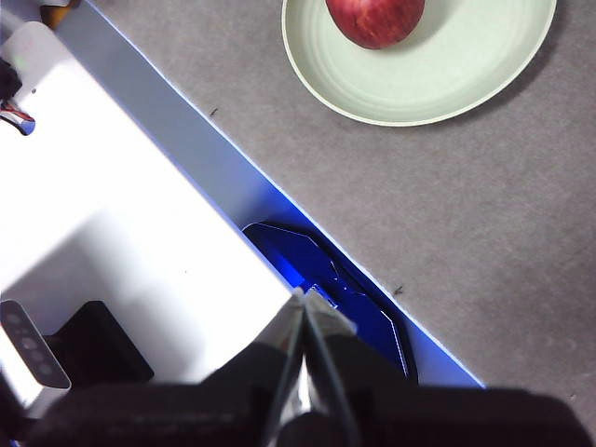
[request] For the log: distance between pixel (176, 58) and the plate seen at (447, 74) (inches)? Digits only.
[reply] 9.5
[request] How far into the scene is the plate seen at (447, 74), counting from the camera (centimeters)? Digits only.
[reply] 32.0
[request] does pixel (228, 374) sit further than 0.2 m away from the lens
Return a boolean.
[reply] False
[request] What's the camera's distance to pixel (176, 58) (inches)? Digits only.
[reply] 15.4
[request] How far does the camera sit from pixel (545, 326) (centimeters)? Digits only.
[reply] 28.3
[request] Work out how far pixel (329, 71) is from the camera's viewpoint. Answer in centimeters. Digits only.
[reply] 34.9
